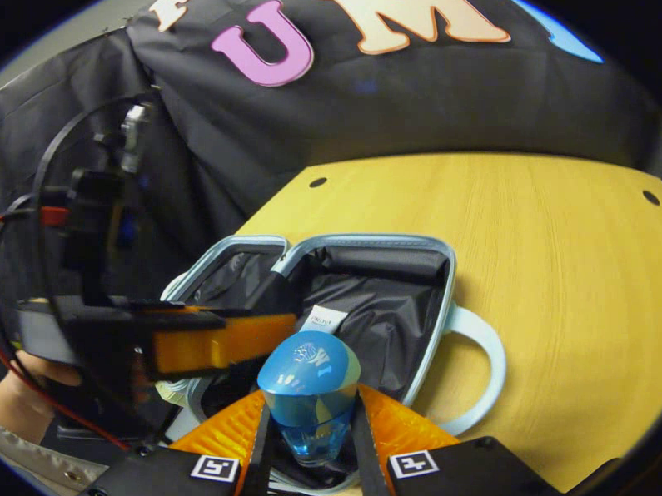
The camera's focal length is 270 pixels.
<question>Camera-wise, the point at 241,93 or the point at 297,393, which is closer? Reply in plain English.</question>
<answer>Of the point at 241,93 and the point at 297,393, the lower depth value goes to the point at 297,393.</answer>
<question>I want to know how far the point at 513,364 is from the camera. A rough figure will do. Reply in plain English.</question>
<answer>From the lens, the point at 513,364 is about 8 in away.</answer>
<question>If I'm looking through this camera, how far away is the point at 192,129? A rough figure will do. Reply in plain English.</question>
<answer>From the lens, the point at 192,129 is about 32 in away.</answer>
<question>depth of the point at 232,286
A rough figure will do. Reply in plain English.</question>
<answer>From the lens, the point at 232,286 is about 16 in away.</answer>
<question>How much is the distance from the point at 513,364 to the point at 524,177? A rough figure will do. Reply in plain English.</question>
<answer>The vector from the point at 513,364 to the point at 524,177 has a length of 17 in.</answer>
